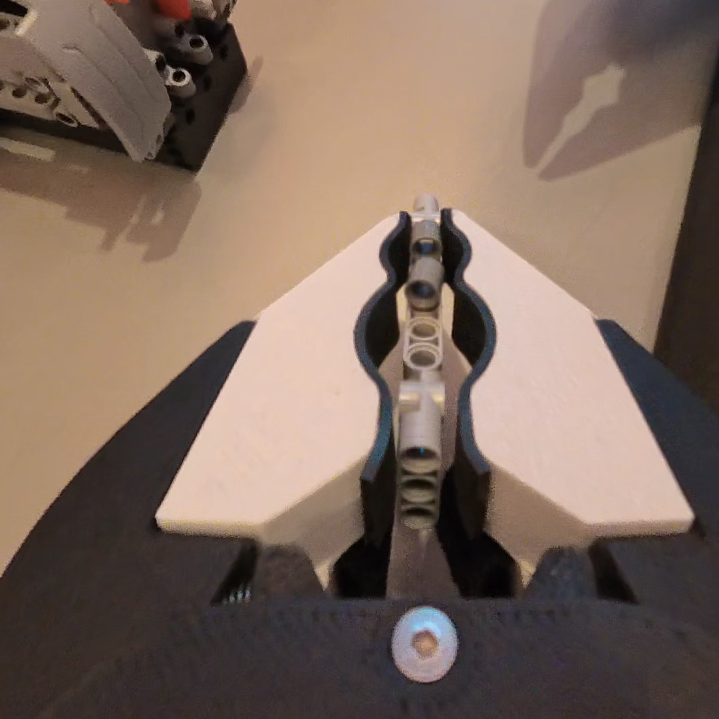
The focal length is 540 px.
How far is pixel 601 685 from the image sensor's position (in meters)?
0.049

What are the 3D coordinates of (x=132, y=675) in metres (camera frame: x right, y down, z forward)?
(-0.019, 0.027, 0.056)

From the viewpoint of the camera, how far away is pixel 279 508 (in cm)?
7.0

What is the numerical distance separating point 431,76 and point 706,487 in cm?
21.1

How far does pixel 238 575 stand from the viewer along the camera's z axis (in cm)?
6.7

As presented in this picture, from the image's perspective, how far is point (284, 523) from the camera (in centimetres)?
6.9

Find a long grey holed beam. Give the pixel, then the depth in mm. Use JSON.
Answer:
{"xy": [421, 360], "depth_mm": 99}

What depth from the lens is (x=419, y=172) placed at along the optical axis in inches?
8.28

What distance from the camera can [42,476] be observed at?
0.195 m

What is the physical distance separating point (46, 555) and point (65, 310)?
158 millimetres

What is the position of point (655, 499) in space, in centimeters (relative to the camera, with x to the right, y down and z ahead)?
(3.7, 1.7, 6.5)

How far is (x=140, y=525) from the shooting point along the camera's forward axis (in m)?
0.071

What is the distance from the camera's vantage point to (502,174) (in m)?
0.208
